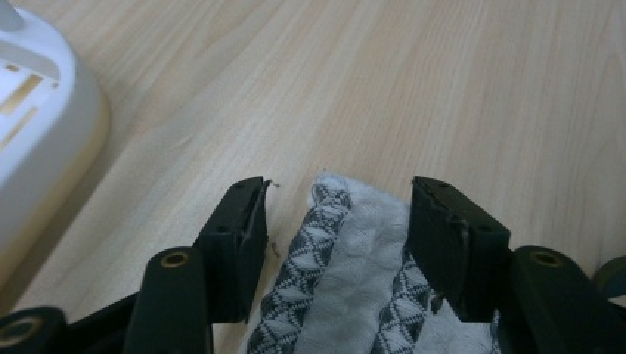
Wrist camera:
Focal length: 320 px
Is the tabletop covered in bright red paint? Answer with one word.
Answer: No
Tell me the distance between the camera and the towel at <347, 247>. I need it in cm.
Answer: 10.8
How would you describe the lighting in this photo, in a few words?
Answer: Soft and somewhat dim
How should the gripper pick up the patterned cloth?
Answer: Close the fingers on a fold of the fabric and lift it gently.
